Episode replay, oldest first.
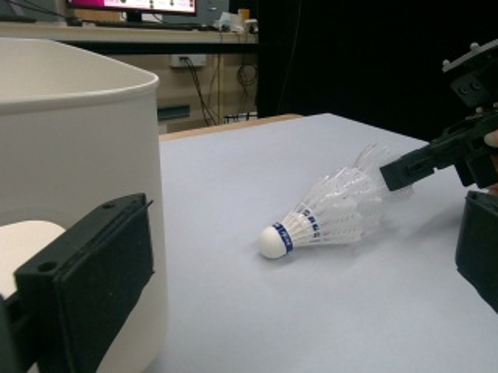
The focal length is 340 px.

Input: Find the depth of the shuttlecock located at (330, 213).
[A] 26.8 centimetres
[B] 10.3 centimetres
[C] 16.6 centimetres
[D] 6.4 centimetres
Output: [A] 26.8 centimetres
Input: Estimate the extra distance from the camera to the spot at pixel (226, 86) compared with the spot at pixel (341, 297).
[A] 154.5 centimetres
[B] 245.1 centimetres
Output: [A] 154.5 centimetres
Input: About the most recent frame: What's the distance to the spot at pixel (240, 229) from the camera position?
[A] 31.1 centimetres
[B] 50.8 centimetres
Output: [A] 31.1 centimetres
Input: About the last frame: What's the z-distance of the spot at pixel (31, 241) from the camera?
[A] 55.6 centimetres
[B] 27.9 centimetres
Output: [B] 27.9 centimetres
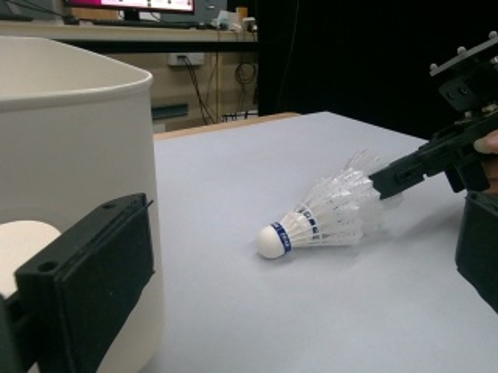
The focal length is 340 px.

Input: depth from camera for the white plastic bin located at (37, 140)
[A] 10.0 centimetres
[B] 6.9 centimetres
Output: [A] 10.0 centimetres
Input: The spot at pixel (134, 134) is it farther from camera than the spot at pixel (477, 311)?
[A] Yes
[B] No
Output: [B] No
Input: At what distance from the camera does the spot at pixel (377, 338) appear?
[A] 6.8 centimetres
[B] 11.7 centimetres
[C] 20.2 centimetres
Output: [C] 20.2 centimetres
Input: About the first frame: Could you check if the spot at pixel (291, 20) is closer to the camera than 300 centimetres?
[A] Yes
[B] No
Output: [A] Yes
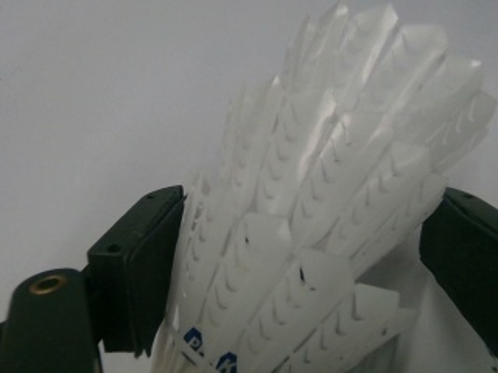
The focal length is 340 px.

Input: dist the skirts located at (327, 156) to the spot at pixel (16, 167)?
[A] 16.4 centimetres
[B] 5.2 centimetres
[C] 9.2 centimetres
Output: [A] 16.4 centimetres
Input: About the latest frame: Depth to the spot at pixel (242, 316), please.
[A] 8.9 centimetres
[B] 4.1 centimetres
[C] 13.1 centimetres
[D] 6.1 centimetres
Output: [D] 6.1 centimetres
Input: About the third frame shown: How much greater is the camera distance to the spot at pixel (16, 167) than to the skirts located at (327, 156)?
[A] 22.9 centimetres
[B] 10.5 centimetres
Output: [B] 10.5 centimetres
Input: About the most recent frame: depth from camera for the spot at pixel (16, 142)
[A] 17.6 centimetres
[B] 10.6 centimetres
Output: [A] 17.6 centimetres
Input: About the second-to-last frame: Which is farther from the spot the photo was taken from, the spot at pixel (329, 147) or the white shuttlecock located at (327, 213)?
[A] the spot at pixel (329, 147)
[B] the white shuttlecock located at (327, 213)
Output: [A] the spot at pixel (329, 147)
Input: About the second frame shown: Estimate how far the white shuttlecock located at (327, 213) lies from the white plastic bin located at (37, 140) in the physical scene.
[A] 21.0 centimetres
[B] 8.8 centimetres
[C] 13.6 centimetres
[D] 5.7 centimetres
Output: [A] 21.0 centimetres
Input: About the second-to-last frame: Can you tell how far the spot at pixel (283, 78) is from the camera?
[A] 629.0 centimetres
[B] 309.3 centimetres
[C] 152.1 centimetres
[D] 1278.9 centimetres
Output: [C] 152.1 centimetres
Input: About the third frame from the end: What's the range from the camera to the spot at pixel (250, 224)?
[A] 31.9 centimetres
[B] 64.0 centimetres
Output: [A] 31.9 centimetres
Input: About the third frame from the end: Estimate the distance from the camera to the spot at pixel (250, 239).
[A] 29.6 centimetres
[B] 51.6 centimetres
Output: [A] 29.6 centimetres
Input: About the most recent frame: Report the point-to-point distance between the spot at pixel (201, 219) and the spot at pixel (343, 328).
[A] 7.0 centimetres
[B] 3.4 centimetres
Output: [B] 3.4 centimetres
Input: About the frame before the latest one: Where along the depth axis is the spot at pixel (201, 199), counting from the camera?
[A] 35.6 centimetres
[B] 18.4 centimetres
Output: [A] 35.6 centimetres
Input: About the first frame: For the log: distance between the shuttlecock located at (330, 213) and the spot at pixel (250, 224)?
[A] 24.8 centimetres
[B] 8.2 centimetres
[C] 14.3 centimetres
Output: [B] 8.2 centimetres
